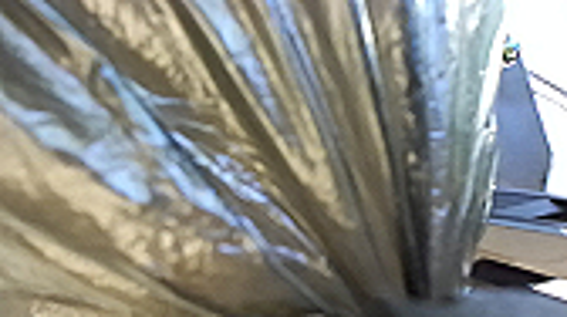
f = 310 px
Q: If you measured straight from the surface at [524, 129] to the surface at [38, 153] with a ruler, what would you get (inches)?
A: 27.4
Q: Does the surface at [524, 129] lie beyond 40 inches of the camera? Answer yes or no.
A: No
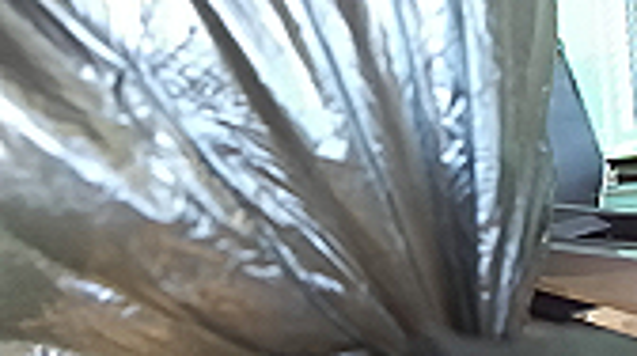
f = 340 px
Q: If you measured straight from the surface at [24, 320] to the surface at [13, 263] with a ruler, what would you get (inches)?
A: 0.9
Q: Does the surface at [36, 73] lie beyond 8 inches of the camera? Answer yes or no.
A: No
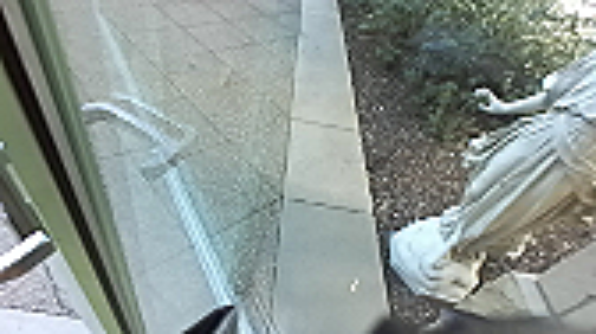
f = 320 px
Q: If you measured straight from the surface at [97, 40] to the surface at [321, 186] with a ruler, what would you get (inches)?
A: 57.3
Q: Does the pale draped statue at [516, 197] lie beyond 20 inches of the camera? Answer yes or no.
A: Yes
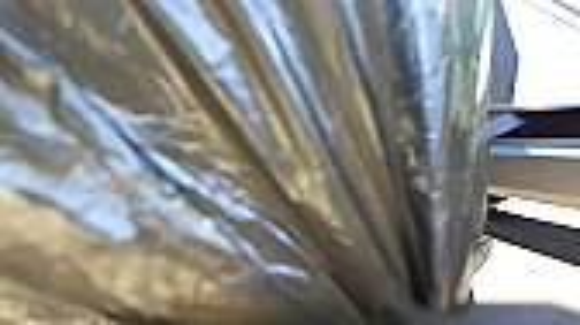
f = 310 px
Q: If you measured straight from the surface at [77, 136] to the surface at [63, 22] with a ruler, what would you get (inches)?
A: 1.0
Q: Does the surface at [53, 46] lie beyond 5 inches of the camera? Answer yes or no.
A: No
